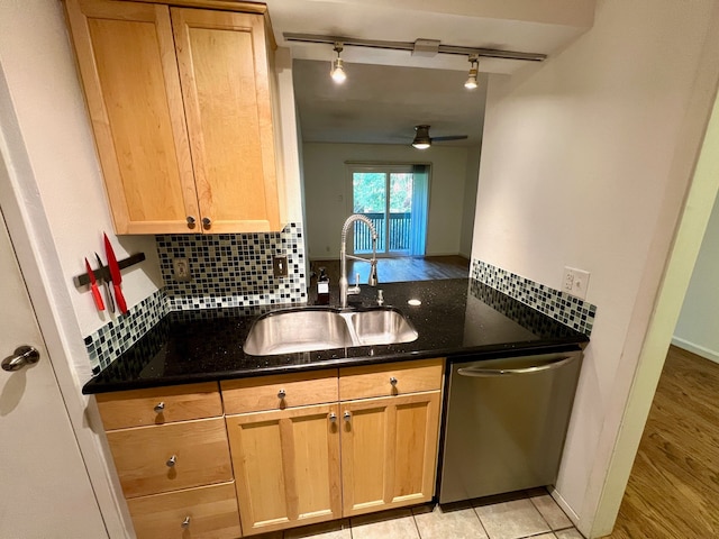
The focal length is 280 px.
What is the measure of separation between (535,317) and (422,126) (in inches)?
134

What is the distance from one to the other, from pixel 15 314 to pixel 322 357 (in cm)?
97

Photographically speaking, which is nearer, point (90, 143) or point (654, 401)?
point (90, 143)

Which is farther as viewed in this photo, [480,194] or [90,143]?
[480,194]

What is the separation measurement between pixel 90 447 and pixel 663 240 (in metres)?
2.13

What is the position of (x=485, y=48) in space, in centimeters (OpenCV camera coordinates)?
(58, -102, 130)

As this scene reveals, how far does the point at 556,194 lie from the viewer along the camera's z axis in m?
1.36

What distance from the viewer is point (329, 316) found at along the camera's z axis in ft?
5.20

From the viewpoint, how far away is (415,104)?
9.99 ft

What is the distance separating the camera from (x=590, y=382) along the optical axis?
126 centimetres

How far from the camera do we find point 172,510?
1139 mm

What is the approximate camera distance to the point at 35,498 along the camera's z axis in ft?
3.22

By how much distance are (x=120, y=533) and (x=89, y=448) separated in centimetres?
43

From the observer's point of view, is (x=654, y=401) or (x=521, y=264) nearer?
(x=521, y=264)

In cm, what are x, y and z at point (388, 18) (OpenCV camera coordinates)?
(11, -96, 108)

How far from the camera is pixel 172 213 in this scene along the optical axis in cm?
113

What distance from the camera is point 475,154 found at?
233 inches

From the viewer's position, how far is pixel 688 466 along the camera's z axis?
5.36ft

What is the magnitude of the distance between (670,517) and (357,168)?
576cm

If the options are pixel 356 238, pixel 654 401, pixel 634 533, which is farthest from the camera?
pixel 356 238

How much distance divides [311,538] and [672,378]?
309cm

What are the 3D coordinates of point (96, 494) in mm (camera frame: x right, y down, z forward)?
(-998, 853, 1065)

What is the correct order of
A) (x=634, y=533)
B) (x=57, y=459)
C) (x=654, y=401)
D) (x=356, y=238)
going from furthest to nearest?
(x=356, y=238)
(x=654, y=401)
(x=634, y=533)
(x=57, y=459)
